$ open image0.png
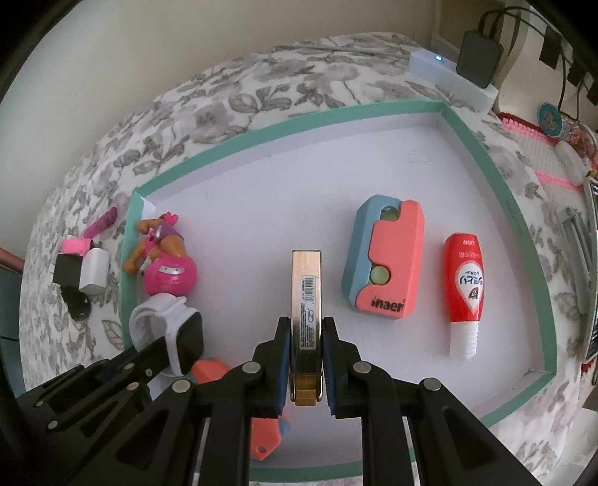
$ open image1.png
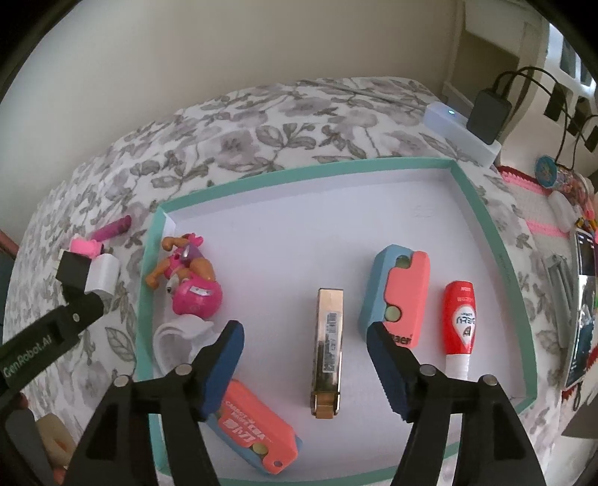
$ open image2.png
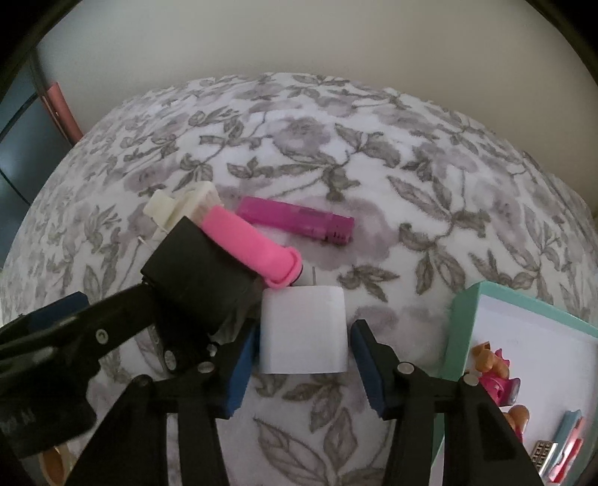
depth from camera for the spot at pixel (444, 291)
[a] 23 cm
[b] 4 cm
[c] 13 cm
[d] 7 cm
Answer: [c] 13 cm
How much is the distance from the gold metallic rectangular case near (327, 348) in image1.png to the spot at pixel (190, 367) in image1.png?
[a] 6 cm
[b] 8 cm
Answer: [b] 8 cm
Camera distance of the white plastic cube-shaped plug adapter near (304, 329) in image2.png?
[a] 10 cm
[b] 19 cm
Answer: [a] 10 cm
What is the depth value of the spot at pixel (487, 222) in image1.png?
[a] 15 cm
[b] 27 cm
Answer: [a] 15 cm
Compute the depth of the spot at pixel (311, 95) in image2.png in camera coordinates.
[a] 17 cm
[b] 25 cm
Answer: [b] 25 cm
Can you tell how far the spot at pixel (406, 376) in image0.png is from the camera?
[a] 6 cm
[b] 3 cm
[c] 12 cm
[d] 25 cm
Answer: [c] 12 cm
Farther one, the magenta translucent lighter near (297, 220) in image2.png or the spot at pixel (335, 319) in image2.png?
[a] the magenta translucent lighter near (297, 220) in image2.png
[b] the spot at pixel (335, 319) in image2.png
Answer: [a] the magenta translucent lighter near (297, 220) in image2.png
